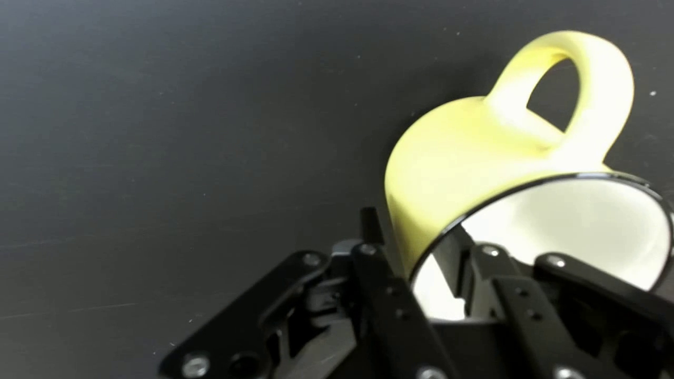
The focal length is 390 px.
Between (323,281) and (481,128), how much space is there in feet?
0.299

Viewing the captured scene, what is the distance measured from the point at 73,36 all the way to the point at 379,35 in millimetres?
126

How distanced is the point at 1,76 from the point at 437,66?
18.9 cm

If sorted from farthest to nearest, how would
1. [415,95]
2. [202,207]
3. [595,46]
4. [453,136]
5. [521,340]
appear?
[202,207], [415,95], [453,136], [595,46], [521,340]

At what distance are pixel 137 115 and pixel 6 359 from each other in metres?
0.224

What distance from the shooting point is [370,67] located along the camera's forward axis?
0.174 metres

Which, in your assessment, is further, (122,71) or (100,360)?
(100,360)

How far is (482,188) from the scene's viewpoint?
132 mm

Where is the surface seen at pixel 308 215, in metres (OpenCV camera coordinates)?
(-0.017, 0.014, 0.219)

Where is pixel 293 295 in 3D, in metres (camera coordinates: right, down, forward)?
(-0.012, 0.028, 0.104)

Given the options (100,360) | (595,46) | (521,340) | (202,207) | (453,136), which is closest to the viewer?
(521,340)

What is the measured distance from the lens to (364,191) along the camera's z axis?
212mm

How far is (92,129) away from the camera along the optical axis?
0.181m

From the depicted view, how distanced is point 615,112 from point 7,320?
0.340 m

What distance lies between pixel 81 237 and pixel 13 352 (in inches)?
4.99

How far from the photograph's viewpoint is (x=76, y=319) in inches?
9.91

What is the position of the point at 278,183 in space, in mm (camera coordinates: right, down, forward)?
(-32, -4, 205)

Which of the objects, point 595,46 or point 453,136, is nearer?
point 595,46

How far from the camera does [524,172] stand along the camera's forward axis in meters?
0.128

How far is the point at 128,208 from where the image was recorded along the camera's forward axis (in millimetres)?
207

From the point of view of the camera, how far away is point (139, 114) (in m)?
0.178

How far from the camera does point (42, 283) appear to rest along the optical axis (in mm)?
232
